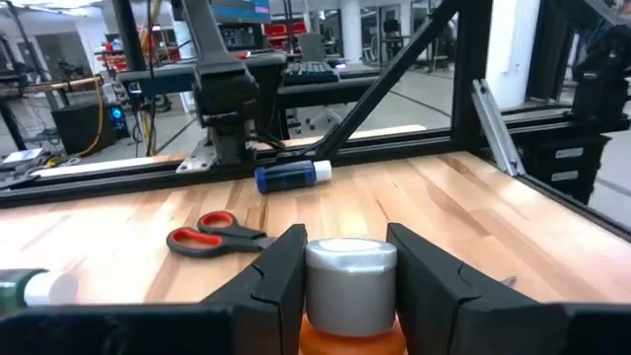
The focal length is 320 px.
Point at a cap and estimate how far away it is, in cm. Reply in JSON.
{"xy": [351, 266], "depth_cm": 8.1}
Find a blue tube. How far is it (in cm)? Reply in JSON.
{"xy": [291, 177], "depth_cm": 41.4}
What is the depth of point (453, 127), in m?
0.49
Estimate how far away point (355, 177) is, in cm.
44.1
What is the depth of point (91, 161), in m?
3.56
